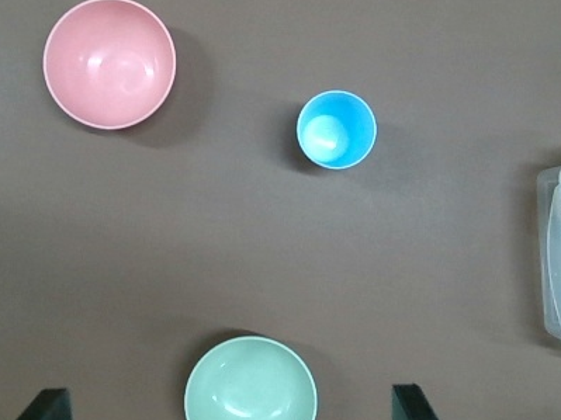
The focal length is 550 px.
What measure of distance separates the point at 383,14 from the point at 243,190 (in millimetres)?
252

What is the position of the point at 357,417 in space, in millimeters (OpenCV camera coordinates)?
(86, 233, 616)

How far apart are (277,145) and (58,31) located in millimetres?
259

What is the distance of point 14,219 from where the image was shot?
594 mm

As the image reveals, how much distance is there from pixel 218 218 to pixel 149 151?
10.7cm

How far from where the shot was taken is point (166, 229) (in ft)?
1.974

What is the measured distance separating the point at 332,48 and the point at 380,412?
41.1 centimetres

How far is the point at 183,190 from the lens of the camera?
60.1 cm

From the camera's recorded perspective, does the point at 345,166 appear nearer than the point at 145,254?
Yes

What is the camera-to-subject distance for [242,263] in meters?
0.607

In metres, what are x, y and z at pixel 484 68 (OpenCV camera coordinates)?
(0.230, -0.161, 0.613)

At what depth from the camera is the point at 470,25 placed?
0.612 m

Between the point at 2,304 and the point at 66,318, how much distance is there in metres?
0.073

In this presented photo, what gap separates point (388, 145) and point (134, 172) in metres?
0.285

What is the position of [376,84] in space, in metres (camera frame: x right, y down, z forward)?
(0.107, -0.140, 0.608)

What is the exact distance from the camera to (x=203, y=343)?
1.991 feet

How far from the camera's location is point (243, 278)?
607 mm

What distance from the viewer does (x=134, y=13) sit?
0.560 meters

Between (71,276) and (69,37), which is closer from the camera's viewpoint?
(69,37)

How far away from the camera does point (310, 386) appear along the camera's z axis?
58.9 cm
